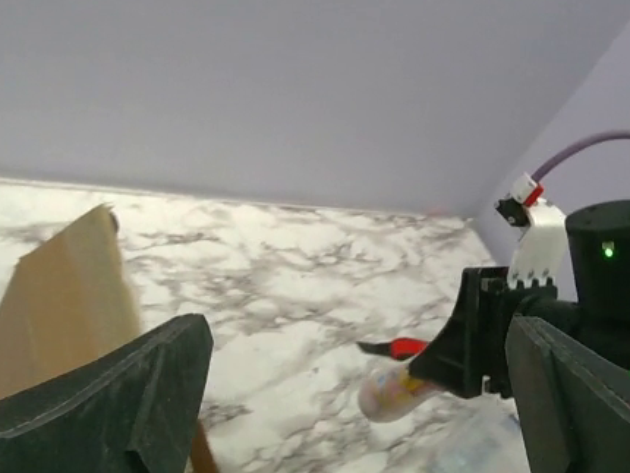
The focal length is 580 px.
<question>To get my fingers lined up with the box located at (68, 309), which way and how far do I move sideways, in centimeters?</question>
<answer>left by 15.6</answer>
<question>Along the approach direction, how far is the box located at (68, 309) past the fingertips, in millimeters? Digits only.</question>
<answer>87</answer>
